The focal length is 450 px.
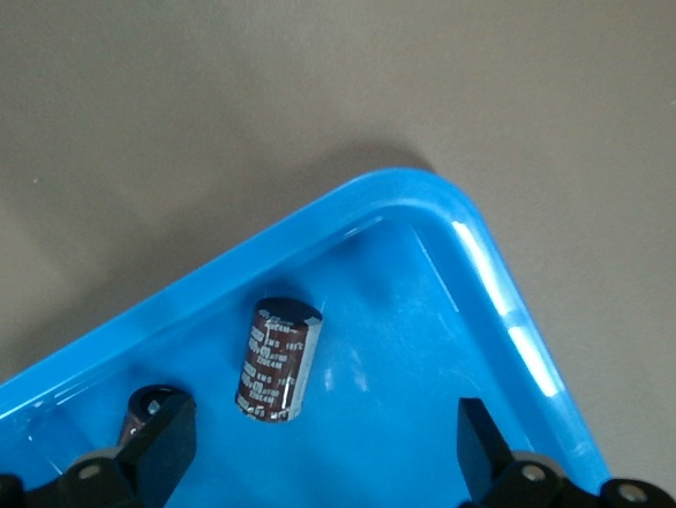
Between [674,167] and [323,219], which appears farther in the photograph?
[674,167]

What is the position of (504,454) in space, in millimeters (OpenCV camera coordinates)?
(44, 52, 115)

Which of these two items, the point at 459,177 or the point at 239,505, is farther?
the point at 239,505

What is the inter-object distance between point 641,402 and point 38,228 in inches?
11.78

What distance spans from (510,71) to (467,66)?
0.018m

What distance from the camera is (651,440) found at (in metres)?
0.225

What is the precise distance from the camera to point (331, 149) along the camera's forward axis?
18.9 centimetres

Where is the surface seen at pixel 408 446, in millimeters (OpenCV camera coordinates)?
(36, 97, 224)

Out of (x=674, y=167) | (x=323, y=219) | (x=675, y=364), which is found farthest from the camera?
(x=675, y=364)

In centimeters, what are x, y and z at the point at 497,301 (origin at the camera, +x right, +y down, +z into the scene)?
(6.2, 1.9, 17.1)

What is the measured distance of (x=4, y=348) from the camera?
0.215 metres

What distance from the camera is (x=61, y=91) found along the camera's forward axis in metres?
0.185

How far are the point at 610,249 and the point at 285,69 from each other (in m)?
0.164

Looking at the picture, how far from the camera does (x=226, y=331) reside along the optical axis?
0.209 m

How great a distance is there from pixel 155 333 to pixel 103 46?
11.6cm

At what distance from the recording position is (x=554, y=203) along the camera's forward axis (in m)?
0.194

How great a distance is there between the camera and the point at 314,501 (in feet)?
0.766

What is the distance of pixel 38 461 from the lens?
221 mm

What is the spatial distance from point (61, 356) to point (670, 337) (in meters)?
0.273

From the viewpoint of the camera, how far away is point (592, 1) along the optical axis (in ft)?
0.567

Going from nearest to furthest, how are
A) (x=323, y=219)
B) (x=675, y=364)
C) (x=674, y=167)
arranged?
(x=323, y=219), (x=674, y=167), (x=675, y=364)

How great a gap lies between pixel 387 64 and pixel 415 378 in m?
0.142

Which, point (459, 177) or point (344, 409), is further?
point (344, 409)
